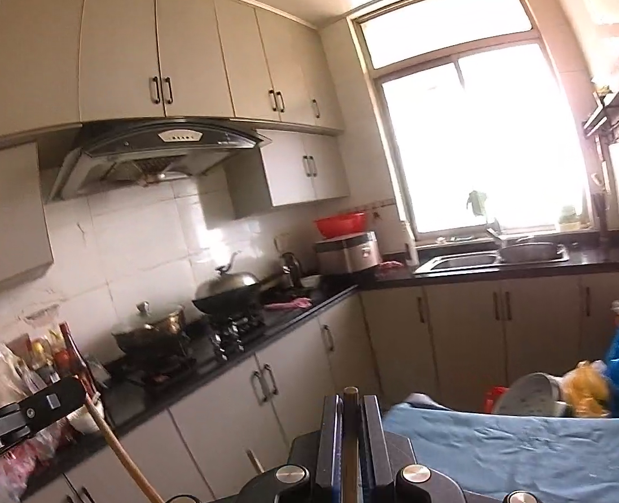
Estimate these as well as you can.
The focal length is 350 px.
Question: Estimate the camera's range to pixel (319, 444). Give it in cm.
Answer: 9

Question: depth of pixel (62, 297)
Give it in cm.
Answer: 113

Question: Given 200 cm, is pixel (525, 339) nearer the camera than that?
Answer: Yes

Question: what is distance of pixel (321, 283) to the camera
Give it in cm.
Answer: 190

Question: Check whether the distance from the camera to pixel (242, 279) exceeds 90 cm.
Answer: Yes

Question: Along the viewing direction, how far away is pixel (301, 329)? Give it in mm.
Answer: 1400

